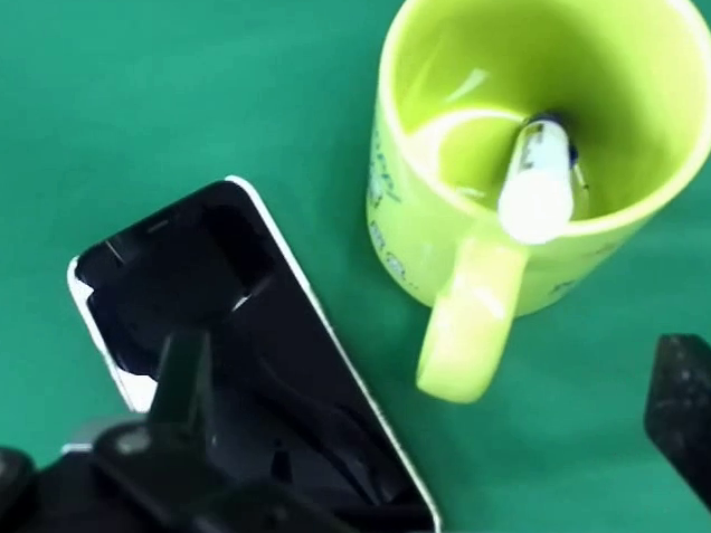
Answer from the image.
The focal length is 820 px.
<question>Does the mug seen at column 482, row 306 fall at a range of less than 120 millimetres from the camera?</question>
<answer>no</answer>
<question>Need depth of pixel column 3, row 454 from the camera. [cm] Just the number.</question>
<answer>10.7</answer>
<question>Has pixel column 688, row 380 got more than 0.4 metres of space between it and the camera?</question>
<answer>no</answer>
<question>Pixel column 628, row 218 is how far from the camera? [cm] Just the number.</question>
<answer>20.1</answer>
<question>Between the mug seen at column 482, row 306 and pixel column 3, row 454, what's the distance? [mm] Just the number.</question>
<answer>133</answer>
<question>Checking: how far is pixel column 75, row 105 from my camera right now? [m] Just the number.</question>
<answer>0.311</answer>
